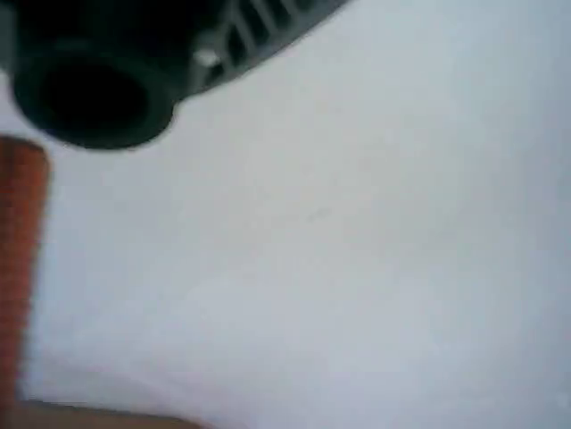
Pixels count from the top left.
Please compute the straight-line distance between the spot at (247,408) and the spot at (143,405).
A: 6 centimetres
B: 3 centimetres
=> A
Tell me how far into the scene the spot at (370,404) sits, measured from the camera.
A: 38 centimetres
B: 18 centimetres
=> B
For the spot at (138,399) and the spot at (563,410), whose distance to the camera is larger?
A: the spot at (563,410)
B: the spot at (138,399)
=> B
What's the camera depth reading for the spot at (247,408)?
A: 77 centimetres
B: 39 centimetres
C: 19 centimetres
D: 154 centimetres
=> C
Okay, the spot at (164,396) versus the spot at (409,410): which one's closer to the camera?
A: the spot at (409,410)
B: the spot at (164,396)
=> A
